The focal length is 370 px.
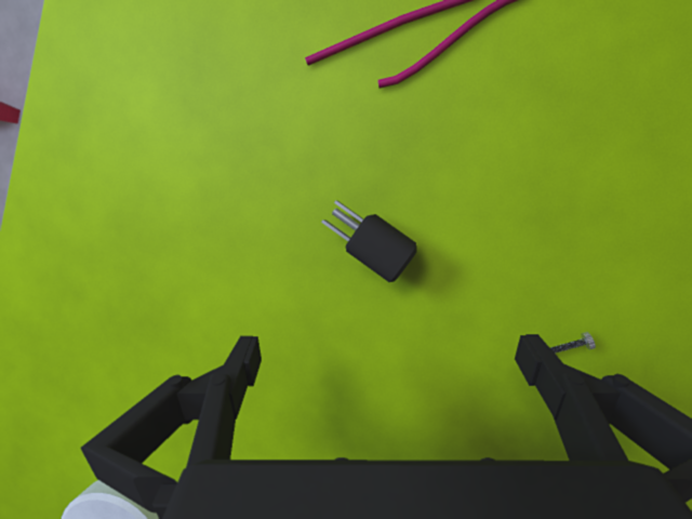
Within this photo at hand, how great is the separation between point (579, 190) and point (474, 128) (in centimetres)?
6.5

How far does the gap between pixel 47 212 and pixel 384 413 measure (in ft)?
0.897

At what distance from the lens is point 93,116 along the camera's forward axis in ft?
0.809

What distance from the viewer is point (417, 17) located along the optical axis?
0.199 meters

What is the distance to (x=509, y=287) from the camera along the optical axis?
0.701 feet

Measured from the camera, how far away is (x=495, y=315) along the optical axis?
218 millimetres

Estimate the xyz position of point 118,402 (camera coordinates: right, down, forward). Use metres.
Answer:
(-0.170, 0.107, 0.277)

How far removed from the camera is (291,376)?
24.8cm

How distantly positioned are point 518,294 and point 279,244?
0.146m

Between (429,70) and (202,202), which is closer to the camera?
(429,70)

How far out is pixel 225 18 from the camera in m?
0.221

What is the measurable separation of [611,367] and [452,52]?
0.196 meters

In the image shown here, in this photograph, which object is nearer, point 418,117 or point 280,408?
point 418,117

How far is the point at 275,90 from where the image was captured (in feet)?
0.728

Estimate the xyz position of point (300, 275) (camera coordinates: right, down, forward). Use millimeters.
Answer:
(-29, 10, 236)

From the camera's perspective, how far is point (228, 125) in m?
0.230

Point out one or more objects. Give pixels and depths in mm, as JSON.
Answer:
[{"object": "bolt", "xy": [575, 344], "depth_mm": 206}, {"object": "charger", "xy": [375, 243], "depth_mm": 191}]

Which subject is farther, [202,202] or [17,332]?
[17,332]
